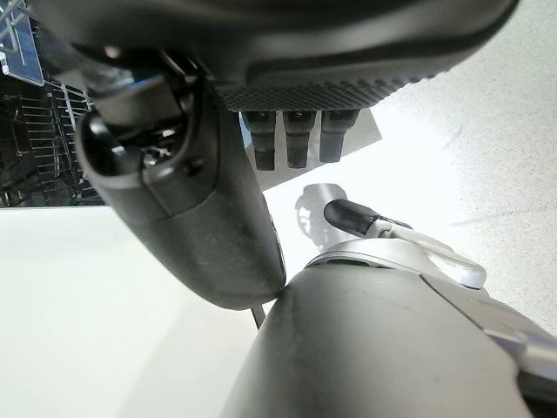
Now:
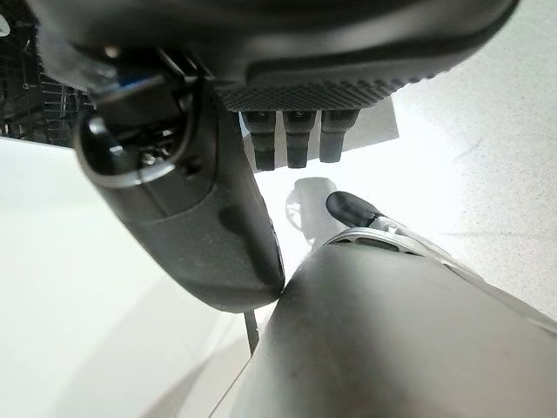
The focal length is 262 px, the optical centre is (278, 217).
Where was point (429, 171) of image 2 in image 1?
[418, 166]
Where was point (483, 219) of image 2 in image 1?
[481, 203]
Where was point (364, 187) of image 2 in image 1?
[357, 192]
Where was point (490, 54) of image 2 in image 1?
hidden
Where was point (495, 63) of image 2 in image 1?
hidden
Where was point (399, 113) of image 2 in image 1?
[378, 116]
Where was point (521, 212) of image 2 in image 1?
[518, 189]
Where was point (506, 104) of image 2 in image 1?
[480, 89]
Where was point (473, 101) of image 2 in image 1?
[447, 92]
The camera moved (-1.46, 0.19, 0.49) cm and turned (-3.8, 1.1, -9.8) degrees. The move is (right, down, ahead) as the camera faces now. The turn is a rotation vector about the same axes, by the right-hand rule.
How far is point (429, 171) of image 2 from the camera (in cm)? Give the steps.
Same point in image 1: (418, 166)
Lens distortion: small
Corrected for the turn = (418, 166) rotated by (3.8, -1.1, 9.8) degrees = (421, 173)
Disparity in x = 421 − 429 = -8 px, too small to triangulate
Estimated depth ≈ 58.6 cm
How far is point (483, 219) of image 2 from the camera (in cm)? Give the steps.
Same point in image 1: (481, 203)
Lens distortion: small
Corrected for the turn = (481, 203) rotated by (3.8, -1.1, 9.8) degrees = (474, 220)
Disparity in x = 474 − 483 = -9 px, too small to triangulate
Estimated depth ≈ 56.4 cm
